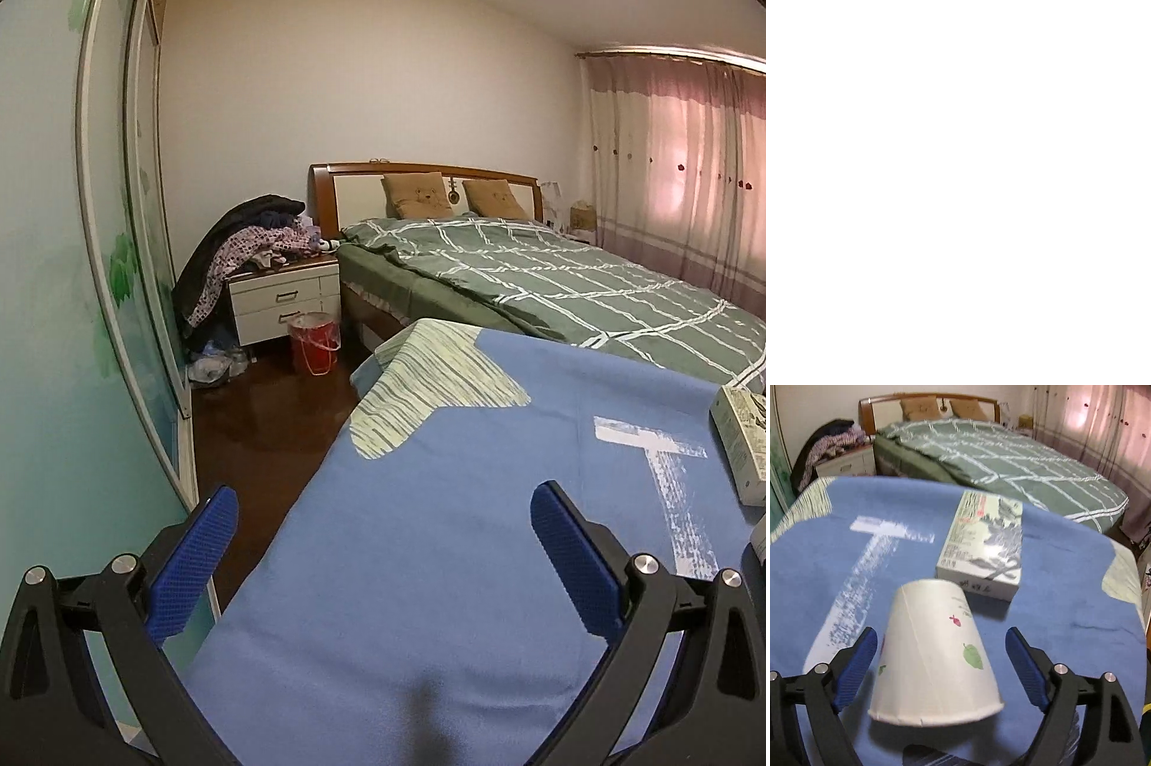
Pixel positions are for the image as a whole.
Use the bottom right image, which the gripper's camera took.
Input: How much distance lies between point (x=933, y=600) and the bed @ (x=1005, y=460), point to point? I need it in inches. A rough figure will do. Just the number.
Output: 47
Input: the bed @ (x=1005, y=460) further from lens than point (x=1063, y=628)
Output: Yes
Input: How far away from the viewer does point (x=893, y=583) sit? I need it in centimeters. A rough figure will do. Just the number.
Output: 18
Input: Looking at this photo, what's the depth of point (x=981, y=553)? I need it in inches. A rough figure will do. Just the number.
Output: 7
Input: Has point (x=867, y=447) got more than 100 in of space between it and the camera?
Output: No
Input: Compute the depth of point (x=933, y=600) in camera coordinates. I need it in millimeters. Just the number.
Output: 114
